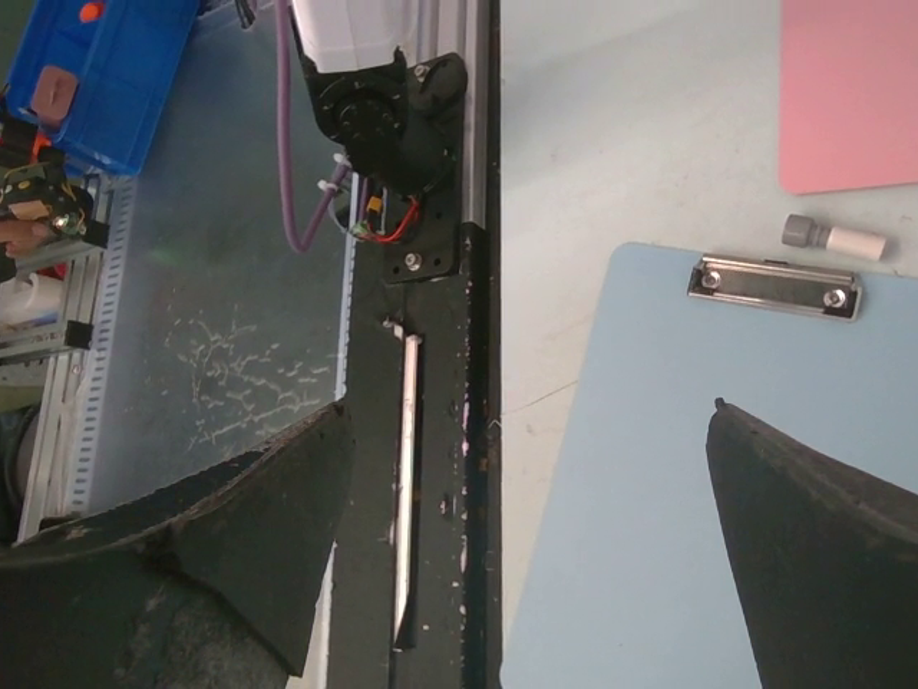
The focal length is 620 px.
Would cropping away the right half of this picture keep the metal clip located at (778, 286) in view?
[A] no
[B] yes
[A] no
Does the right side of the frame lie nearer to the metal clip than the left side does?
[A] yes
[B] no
[A] yes
